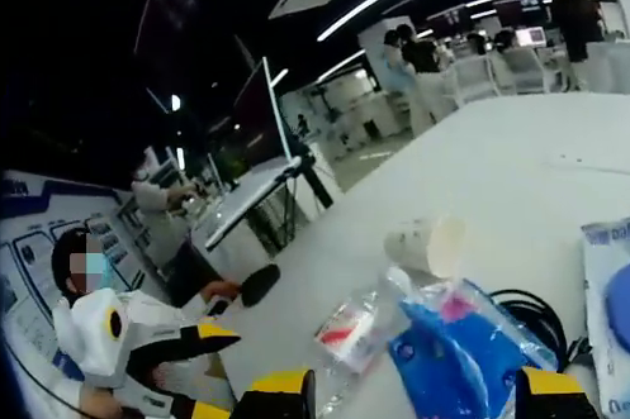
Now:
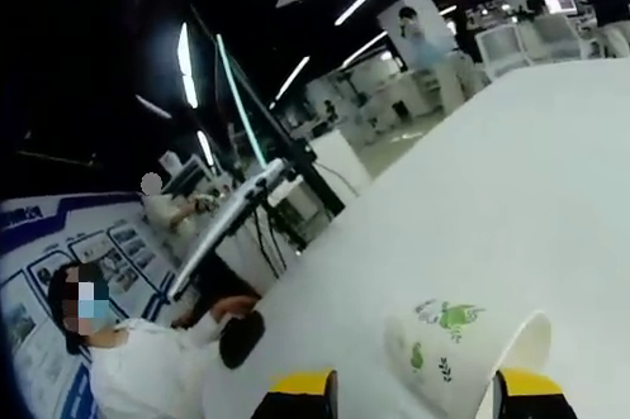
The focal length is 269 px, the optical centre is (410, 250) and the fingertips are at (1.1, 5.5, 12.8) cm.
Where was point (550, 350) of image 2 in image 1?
[461, 243]
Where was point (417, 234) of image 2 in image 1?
[394, 212]
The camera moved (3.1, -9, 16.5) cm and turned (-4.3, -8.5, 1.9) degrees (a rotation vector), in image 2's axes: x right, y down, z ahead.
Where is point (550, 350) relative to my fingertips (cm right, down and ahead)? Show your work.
Same point in image 1: (461, 243)
Lens distortion: too large to triangulate
Depth ~ 14.7 cm
Right of the camera ~ 9.0 cm
Down from the camera ~ 6.4 cm
Offset = (right, down, depth) - fingertips = (9.0, 6.4, 14.7) - (1.1, 5.5, 12.8) = (7.9, 0.9, 1.9) cm
Between the fingers? no
